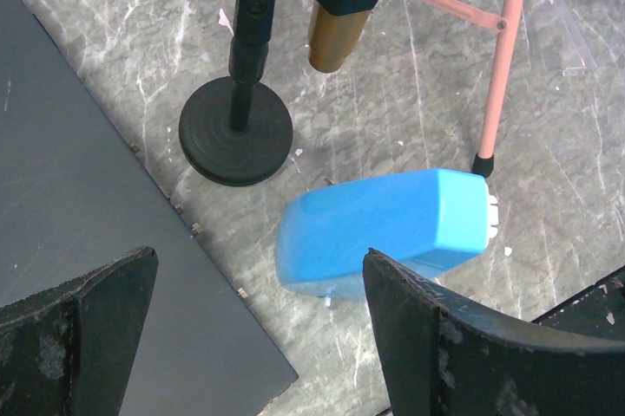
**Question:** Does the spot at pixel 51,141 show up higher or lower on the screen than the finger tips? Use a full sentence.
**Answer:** In the camera image, the spot at pixel 51,141 appears higher than the finger tips.

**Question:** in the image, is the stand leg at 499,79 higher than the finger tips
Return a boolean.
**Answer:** True.

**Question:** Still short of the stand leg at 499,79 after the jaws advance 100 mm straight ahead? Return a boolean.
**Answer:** true

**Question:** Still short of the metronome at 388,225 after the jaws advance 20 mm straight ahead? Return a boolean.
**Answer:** true

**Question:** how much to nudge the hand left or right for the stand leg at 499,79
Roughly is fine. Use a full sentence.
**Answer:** Laterally, the stand leg at 499,79 lies away from the gripper tips by 20 cm to the right.

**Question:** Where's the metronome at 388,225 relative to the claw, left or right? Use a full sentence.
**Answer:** To line up with the metronome at 388,225, the gripper must shift right.

